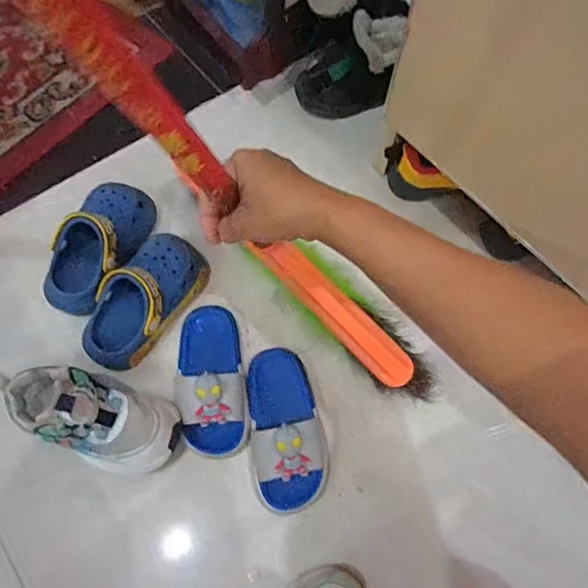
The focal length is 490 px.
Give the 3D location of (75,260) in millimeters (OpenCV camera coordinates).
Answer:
(-256, -40, 577)

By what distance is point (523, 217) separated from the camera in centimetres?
50.6

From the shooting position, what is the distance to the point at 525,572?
1.661 feet

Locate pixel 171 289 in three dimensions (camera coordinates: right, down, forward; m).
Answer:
(-0.143, -0.006, 0.574)

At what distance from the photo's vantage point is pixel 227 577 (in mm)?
506

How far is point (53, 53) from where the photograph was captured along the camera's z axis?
76.4cm

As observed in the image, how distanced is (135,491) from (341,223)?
38.5cm

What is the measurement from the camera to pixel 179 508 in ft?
1.73

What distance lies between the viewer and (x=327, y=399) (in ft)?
1.88

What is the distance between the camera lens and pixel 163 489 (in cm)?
52.9

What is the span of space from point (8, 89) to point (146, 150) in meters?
0.23

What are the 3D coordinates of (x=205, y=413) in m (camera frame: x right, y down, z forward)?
(-0.094, 0.126, 0.523)

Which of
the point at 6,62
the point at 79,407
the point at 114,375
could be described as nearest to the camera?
the point at 79,407

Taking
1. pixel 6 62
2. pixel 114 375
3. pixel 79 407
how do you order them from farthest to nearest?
pixel 6 62 > pixel 114 375 > pixel 79 407

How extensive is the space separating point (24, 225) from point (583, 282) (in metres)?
0.68

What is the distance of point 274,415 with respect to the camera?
547mm

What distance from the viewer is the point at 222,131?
2.424 feet

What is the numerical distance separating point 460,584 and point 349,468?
0.16 m

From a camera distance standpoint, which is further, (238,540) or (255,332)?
(255,332)

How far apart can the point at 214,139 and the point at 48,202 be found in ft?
0.82

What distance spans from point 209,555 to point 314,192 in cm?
40.2

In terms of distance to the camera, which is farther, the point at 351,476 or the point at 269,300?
the point at 269,300

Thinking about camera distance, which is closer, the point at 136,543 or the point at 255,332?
the point at 136,543
